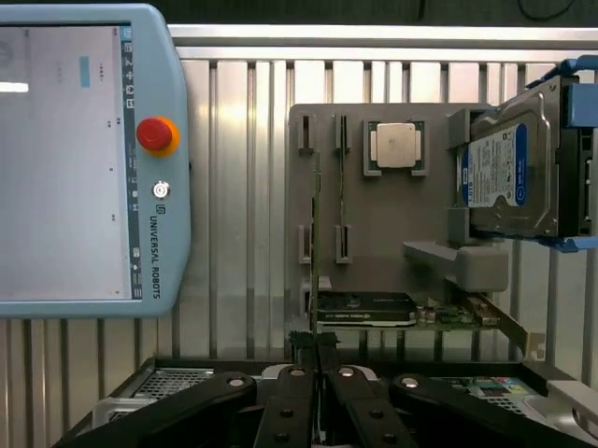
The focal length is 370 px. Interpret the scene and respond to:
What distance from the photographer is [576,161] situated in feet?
0.746

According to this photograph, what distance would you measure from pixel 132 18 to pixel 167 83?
0.220 ft

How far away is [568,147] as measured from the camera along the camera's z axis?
0.745 ft

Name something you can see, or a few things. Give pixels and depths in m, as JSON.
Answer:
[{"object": "hard drive", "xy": [505, 174], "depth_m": 0.284}]

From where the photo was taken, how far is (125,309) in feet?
1.168

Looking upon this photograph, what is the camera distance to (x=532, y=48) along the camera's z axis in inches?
15.13

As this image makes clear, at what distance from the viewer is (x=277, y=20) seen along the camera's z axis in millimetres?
1229

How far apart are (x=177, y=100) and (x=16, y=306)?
10.00 inches

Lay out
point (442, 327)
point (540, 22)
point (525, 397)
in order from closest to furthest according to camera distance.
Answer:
point (442, 327) → point (525, 397) → point (540, 22)

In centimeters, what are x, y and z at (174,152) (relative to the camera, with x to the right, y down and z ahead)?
(-11.6, -7.1, 34.3)

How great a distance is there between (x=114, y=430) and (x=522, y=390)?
383mm

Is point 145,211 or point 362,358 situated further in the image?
point 362,358

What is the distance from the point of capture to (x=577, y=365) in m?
0.388

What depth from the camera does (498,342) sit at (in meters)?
0.387

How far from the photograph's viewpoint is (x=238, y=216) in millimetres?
382

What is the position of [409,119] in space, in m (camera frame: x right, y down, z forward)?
(0.112, -0.110, 0.369)

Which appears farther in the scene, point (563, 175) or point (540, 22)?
point (540, 22)

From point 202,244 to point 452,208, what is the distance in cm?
25.8
